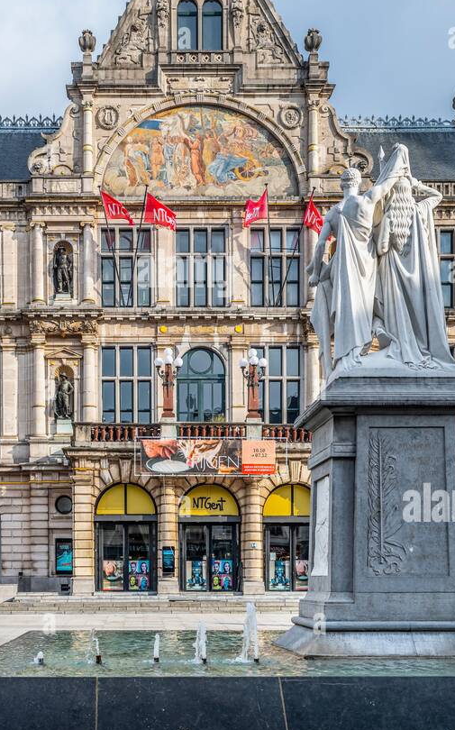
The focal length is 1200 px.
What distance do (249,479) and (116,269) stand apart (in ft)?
31.9

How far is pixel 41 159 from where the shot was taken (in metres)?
47.6

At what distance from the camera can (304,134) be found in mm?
48014

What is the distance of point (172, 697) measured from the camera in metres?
11.3

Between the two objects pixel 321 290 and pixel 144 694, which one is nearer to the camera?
pixel 144 694

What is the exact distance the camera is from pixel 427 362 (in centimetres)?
1435

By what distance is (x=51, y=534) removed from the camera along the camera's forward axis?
47.3 m

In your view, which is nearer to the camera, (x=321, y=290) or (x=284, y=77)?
(x=321, y=290)

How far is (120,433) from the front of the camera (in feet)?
151

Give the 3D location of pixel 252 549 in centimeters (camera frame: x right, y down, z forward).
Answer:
(96, 706, 4649)

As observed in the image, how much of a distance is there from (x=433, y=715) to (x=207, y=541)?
3590 cm

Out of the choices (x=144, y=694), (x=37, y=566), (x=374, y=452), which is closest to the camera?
(x=144, y=694)

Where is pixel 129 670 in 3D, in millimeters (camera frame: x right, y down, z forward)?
(-989, 3069, 12165)

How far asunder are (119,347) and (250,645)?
33.3 meters

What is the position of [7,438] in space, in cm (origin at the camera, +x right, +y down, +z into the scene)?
(-869, 290, 4732)

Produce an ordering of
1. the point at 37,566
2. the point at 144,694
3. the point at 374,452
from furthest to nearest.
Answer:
the point at 37,566 → the point at 374,452 → the point at 144,694

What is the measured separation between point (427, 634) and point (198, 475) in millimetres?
32117

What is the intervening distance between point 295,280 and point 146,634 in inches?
1256

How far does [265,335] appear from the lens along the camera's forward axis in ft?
156

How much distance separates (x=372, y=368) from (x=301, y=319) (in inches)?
1312

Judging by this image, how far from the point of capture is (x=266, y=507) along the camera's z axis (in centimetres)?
4716

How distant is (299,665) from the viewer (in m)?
12.6

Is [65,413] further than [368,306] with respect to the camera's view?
Yes
